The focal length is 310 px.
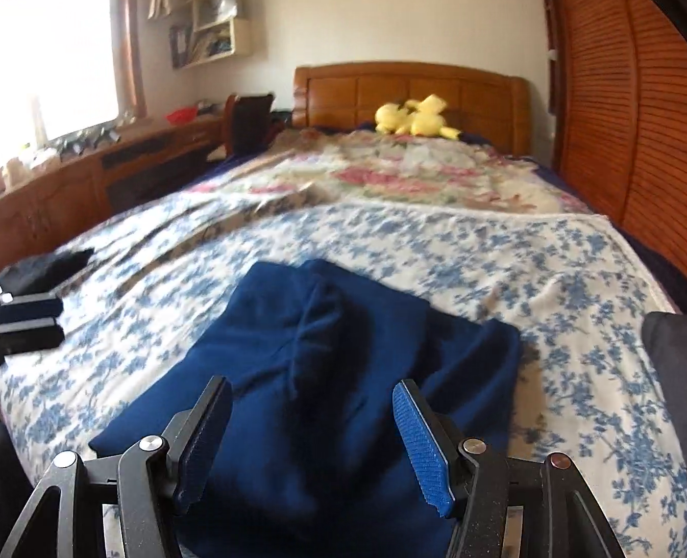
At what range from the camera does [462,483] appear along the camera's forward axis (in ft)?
0.206

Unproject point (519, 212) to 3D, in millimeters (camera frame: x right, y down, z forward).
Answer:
(453, -175, 701)

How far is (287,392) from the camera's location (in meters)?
0.235

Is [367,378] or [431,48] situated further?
[431,48]

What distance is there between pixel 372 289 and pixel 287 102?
1.979 metres

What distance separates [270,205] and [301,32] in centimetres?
170.6

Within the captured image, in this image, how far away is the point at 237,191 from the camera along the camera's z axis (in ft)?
2.966

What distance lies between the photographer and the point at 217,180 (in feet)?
3.470

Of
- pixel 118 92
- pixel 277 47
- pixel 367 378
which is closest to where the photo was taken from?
pixel 367 378

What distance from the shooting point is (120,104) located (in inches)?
55.60

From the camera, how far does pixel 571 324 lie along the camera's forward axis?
346 millimetres

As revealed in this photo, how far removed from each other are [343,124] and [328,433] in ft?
6.096

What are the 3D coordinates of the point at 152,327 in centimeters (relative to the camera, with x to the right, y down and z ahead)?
(-25.1, 6.1, 35.6)

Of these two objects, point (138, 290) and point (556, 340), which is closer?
point (556, 340)

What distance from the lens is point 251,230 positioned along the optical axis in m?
0.636

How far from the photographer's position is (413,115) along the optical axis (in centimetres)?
150.5

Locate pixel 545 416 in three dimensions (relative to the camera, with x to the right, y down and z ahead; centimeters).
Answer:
(20.0, 12.7, 23.5)

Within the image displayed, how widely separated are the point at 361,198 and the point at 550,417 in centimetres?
67.1

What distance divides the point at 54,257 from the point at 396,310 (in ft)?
2.322

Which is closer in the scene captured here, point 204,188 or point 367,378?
point 367,378

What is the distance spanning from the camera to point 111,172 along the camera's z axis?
1.085m

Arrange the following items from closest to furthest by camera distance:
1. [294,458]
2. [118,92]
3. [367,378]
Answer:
[294,458], [367,378], [118,92]

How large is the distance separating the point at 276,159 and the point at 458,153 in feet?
2.723
